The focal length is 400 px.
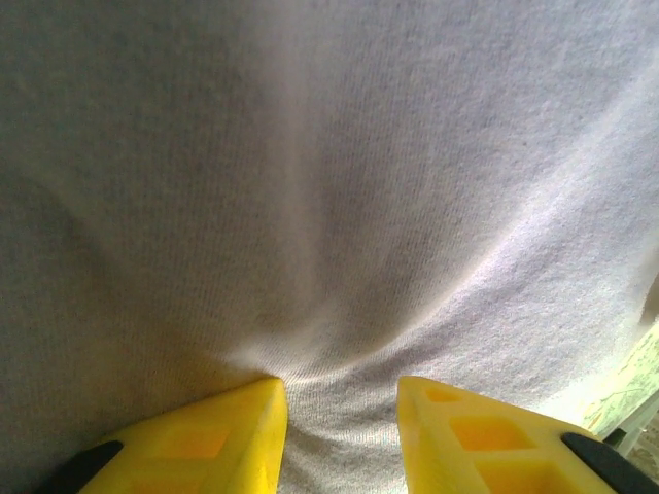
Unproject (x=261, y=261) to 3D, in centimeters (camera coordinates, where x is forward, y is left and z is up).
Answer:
(6.5, 1.2, -0.2)

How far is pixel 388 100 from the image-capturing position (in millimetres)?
62

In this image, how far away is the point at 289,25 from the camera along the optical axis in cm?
5.1

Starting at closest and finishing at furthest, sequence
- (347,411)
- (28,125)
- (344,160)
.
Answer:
(28,125) → (344,160) → (347,411)

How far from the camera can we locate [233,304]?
0.066 m

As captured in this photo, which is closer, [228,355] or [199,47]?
[199,47]

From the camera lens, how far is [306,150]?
0.062 meters

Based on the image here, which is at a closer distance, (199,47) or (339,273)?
(199,47)

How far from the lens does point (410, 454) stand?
0.081 meters

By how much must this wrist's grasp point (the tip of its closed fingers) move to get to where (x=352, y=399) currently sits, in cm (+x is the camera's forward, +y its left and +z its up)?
(0.5, -0.3, -0.3)

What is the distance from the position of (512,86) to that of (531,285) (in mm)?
67

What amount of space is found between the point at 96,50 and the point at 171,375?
1.94 inches

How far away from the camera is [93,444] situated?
0.210 ft

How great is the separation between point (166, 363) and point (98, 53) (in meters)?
0.046

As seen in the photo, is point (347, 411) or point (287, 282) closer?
point (287, 282)

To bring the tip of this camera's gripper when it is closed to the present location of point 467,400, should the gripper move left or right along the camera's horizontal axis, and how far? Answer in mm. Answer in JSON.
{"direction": "right", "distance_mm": 24}

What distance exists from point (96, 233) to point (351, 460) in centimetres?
9.1

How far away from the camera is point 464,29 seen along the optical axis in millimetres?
62

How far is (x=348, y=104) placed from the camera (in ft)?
0.197

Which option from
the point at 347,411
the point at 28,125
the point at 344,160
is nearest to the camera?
the point at 28,125

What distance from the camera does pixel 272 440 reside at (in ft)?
0.262

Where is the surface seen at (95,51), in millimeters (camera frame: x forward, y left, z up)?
(44, 26, 22)

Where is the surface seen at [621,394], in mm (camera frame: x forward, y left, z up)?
(414, -301, -154)

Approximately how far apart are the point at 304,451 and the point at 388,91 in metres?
0.088

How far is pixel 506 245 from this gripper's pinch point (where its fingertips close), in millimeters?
55

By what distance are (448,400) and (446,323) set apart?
31 millimetres
